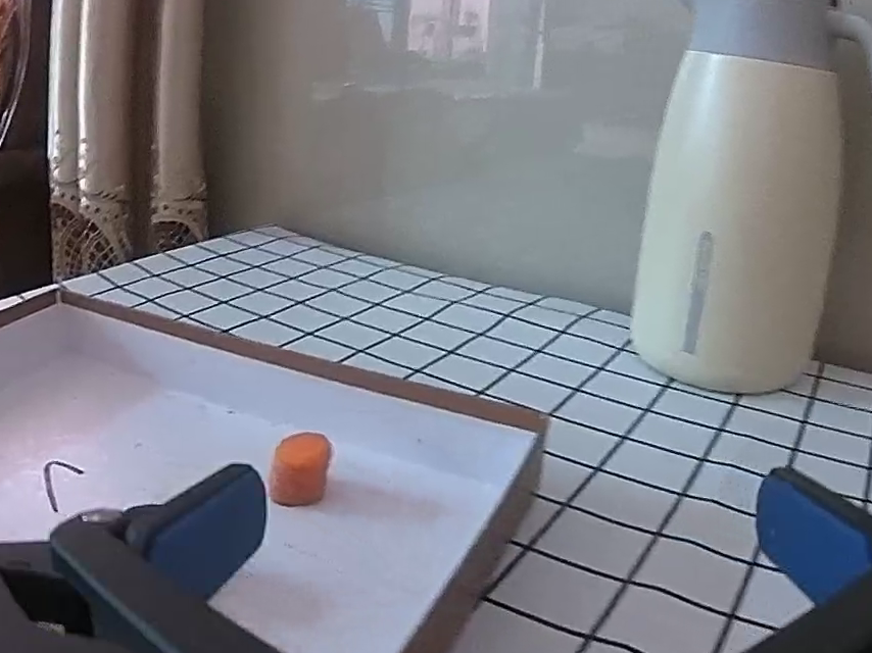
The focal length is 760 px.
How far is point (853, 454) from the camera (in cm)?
42.0
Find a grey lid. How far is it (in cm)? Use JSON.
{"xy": [762, 19], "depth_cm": 43.1}
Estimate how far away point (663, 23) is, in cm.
56.8
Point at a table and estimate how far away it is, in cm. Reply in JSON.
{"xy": [737, 416], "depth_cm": 46.0}
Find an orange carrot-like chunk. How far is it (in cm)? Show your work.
Position in the image: (300, 467)
Edges: (292, 507), (306, 431)
Apparent span = √((306 − 292)² + (507 − 431)²) = 77 px
Actual span ≈ 3.6 cm
Distance = focal length × actual span / apparent span = 760 × 3.6 / 77 = 35.5 cm
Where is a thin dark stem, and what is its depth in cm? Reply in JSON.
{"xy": [48, 470], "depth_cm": 32.2}
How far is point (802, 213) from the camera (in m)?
0.46
